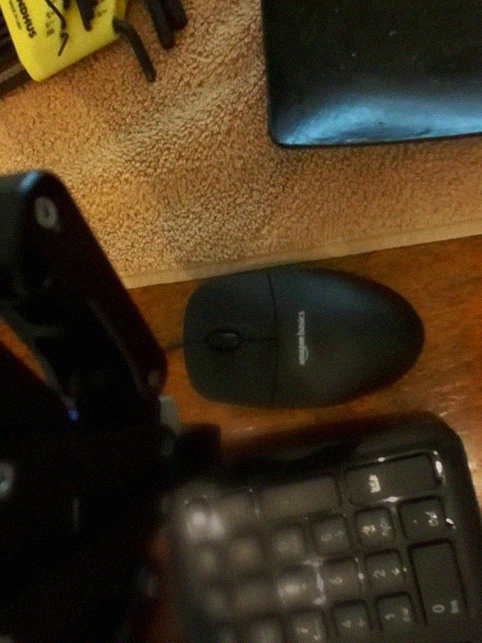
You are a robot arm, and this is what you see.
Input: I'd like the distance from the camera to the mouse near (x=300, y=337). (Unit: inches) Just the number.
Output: 7.9
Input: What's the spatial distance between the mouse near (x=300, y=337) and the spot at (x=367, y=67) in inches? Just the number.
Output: 4.5
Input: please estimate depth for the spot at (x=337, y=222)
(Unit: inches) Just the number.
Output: 8.9
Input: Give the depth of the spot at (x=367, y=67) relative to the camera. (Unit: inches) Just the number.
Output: 8.3
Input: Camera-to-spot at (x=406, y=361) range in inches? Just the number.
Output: 8.3
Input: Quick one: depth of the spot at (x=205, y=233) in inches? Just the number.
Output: 9.3
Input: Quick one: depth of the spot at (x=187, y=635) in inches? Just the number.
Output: 9.4
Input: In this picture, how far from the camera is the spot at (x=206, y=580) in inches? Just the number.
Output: 8.4
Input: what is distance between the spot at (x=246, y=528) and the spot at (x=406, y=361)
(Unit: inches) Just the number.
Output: 4.0
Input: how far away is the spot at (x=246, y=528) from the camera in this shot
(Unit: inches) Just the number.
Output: 8.4
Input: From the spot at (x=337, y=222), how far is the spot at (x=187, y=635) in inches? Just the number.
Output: 8.5
